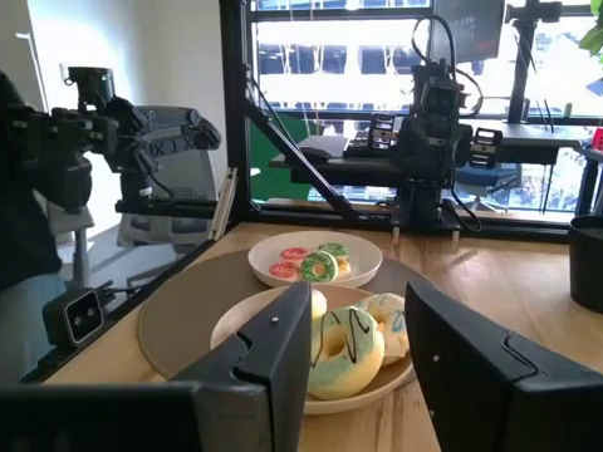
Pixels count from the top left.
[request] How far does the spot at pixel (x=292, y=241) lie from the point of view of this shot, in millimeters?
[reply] 673 mm
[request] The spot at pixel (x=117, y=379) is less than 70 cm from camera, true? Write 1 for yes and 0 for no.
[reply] 1
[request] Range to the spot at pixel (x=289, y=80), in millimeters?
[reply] 3389 mm
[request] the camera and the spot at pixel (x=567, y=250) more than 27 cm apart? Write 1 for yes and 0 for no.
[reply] 1
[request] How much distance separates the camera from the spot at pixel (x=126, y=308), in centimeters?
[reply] 50.4 cm
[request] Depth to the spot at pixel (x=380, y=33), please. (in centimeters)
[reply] 315.4 cm
